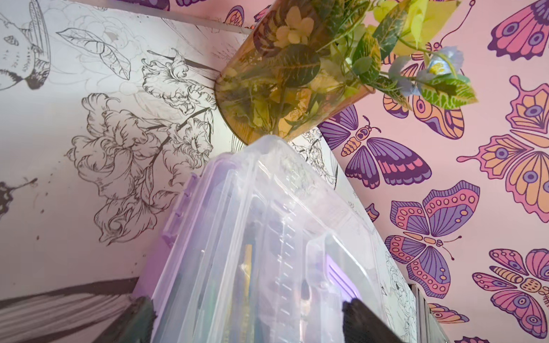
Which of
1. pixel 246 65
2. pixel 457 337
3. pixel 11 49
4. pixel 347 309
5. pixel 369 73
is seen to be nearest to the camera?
pixel 347 309

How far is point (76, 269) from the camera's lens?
14.8cm

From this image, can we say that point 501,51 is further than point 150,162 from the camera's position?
Yes

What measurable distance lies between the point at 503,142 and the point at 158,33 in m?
0.62

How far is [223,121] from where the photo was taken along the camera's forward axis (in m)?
0.34

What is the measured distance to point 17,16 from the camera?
180mm

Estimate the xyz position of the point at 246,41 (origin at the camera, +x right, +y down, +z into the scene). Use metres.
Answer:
(-0.039, -0.163, 0.320)

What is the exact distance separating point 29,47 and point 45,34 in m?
0.02

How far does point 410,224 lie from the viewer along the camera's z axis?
0.61m

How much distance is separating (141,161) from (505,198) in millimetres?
660

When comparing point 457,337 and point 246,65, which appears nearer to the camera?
point 246,65

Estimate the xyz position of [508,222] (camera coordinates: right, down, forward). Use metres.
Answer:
(0.468, 0.098, 0.536)

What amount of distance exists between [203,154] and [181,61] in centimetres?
13.3

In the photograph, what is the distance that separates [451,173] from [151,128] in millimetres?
589

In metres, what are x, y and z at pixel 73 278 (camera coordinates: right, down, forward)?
(-0.134, 0.067, 0.145)

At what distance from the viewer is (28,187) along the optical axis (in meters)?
0.14

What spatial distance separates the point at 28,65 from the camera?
0.17m

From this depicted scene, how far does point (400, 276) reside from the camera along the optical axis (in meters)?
0.61

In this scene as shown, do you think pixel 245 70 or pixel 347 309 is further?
pixel 245 70

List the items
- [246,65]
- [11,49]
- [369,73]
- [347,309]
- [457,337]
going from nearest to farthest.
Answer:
1. [347,309]
2. [11,49]
3. [369,73]
4. [246,65]
5. [457,337]

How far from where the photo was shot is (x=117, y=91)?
22.5 cm

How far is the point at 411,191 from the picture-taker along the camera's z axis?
1.937 ft

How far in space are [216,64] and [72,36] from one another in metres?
0.20
